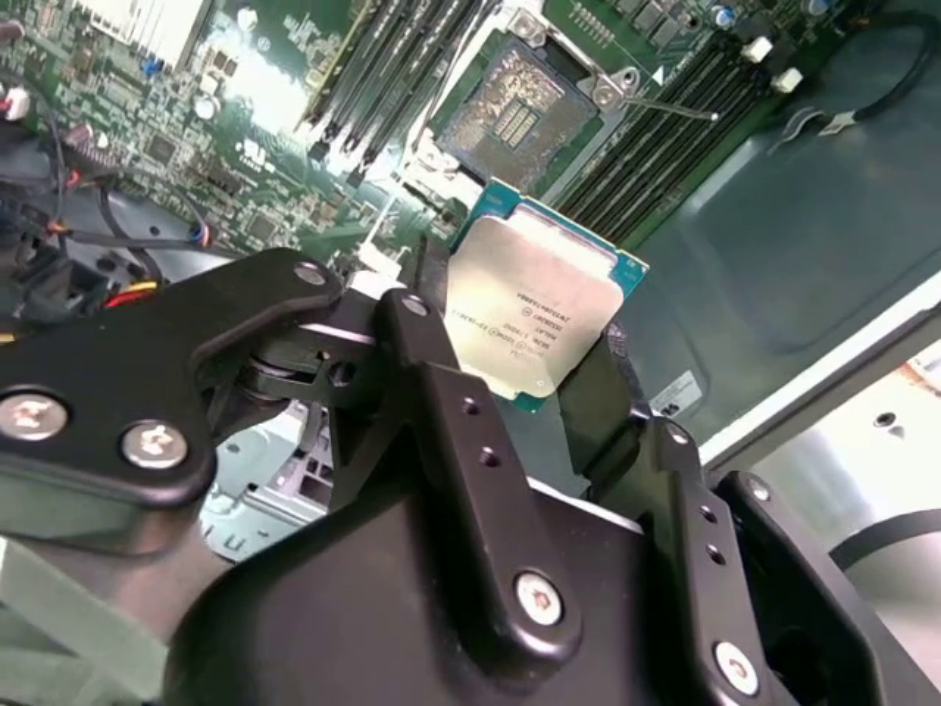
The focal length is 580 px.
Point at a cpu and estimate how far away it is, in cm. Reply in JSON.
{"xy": [537, 312], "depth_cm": 14.5}
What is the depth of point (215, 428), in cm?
9.4
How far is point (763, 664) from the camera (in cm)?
7.0
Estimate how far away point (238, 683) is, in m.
0.05
